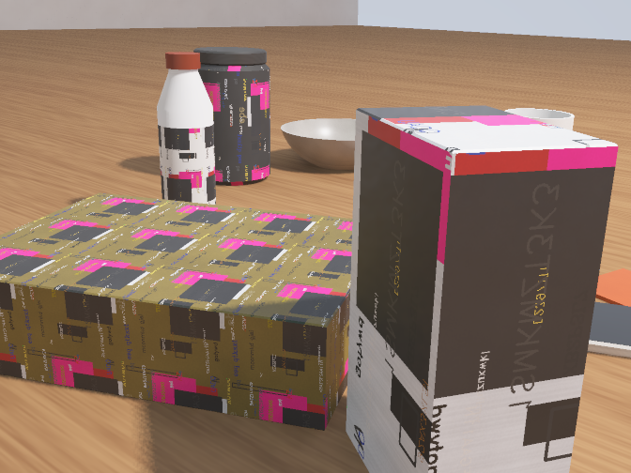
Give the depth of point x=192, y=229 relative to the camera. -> 469 mm
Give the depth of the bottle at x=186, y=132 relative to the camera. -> 631 mm
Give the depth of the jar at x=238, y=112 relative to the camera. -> 778 mm
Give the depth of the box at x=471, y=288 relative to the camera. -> 235 mm
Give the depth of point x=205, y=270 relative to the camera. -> 399 mm
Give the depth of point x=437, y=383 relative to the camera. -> 244 mm
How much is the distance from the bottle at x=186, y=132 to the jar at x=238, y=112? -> 157 mm
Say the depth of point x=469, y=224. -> 227 mm
